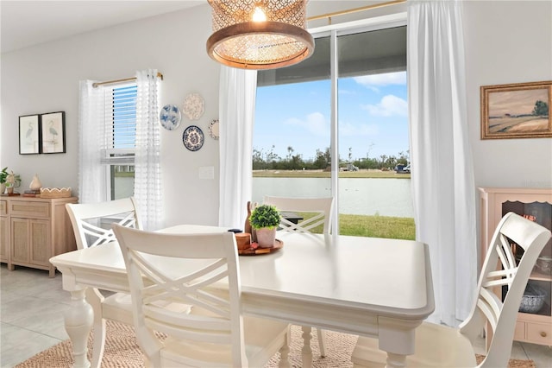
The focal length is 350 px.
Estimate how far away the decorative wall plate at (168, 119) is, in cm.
351.0
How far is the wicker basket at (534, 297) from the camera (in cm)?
216.8
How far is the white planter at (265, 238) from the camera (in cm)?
157.9
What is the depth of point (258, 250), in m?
1.537
